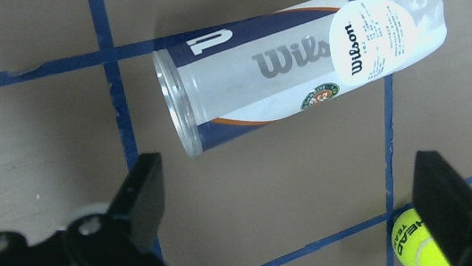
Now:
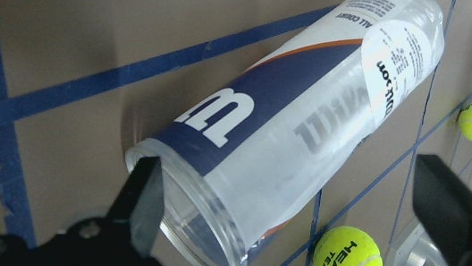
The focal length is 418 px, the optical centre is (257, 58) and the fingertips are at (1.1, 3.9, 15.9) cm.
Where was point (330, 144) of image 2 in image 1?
[283, 75]
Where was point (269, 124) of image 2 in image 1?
[235, 49]
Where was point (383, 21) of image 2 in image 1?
out of view
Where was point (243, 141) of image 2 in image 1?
[212, 54]
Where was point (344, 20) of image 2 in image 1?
out of view
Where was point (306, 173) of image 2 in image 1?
[256, 89]
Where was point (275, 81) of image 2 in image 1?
[255, 25]
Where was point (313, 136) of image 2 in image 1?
[267, 64]
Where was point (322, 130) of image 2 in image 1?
[277, 62]
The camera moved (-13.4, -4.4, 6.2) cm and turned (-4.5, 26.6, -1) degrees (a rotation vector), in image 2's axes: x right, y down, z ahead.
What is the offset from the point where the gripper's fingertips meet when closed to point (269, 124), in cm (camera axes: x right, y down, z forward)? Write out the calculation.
In image 1: (235, 49)
Lens distortion: small
With the camera's turn undone = (235, 49) rotated by (4.5, -26.6, 1) degrees = (19, 9)
Disparity in x = 19 - 269 = -250 px
Pixels from centre = 19 - 257 = -238 px
Depth = (focal length * move right - pixels from centre * move ahead) / disparity = (418 * (-13.4) - (-238) * 6.2) / (-250) = (-5601.2 - (-1475.6)) / (-250) = -4125.6 / (-250) = 16.5 cm
Right of the camera = (x - centre x) * depth / focal length = (269 - 257) * 16.5 / 418 = 0.5 cm
Down from the camera = (y - centre y) * depth / focal length = (124 - 58) * 16.5 / 418 = 2.6 cm
From the fingertips = (right, down, depth) - fingertips = (0.5, 2.6, 16.5) - (1.1, 3.9, 15.9) = (-0.6, -1.3, 0.6) cm
Would the fingertips close on that exact spot? maybe
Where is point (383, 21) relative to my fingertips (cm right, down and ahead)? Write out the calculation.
In image 1: out of view, so can't triangulate
Depth ~ 23.6 cm
Right of the camera = (x - centre x) * depth / focal length = (383 - 257) * 23.6 / 418 = 7.1 cm
Down from the camera = (y - centre y) * depth / focal length = (21 - 58) * 23.6 / 418 = -2.1 cm
From the fingertips = (right, down, depth) - fingertips = (7.1, -2.1, 23.6) - (1.1, 3.9, 15.9) = (6.0, -6.0, 7.7) cm
Would the fingertips close on that exact spot? no
